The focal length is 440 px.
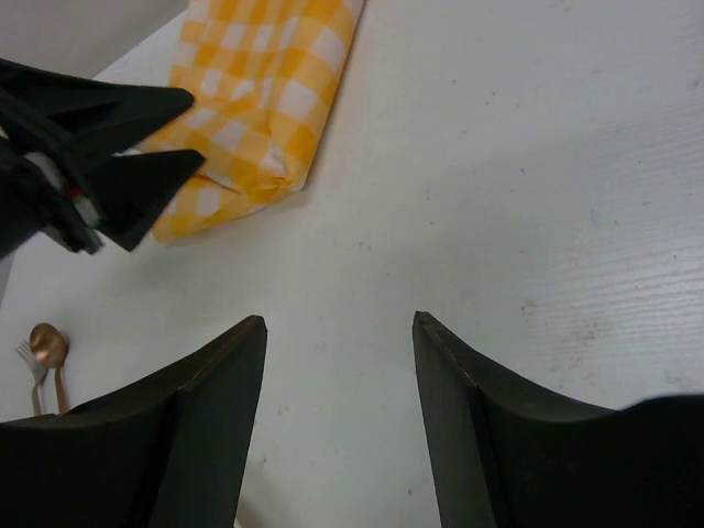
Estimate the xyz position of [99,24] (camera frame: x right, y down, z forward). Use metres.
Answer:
(-0.354, -0.338, 0.598)

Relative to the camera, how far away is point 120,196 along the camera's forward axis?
0.27 meters

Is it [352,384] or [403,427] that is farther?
[352,384]

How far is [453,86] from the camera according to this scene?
287 mm

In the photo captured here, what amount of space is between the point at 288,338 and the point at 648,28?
0.28 meters

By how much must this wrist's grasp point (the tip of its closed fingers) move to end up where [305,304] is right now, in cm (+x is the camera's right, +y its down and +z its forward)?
(-2.9, 0.7, 15.8)

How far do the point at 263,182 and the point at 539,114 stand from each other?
0.638 ft

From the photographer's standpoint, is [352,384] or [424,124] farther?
[424,124]

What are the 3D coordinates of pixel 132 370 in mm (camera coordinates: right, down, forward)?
(-206, 95, 400)

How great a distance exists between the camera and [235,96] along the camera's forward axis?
39.8cm

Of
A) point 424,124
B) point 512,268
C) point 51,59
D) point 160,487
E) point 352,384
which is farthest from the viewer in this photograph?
point 51,59

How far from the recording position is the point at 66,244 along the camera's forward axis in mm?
251

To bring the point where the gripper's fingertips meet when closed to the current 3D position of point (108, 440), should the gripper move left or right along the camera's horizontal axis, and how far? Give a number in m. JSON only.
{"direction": "left", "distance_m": 0.026}

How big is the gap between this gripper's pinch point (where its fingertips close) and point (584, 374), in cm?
13.0

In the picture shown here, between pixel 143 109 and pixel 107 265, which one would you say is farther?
pixel 107 265

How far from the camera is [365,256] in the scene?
0.29 m

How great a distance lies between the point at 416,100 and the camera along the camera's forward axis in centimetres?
30.1

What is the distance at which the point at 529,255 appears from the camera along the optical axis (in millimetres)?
232

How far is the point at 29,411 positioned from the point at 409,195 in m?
0.50

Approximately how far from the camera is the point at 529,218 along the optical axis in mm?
237

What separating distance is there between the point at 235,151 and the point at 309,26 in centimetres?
11.0

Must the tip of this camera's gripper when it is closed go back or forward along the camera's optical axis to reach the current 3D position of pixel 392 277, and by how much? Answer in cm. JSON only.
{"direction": "forward", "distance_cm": 12.5}

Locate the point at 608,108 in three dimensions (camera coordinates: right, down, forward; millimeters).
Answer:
(135, -84, 229)

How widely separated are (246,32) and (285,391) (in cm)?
33.4

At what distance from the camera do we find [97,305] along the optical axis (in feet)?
1.54

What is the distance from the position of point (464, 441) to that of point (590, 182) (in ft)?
0.63

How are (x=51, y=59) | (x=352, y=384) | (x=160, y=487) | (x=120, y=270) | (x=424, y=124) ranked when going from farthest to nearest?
(x=51, y=59) > (x=120, y=270) > (x=424, y=124) > (x=352, y=384) > (x=160, y=487)
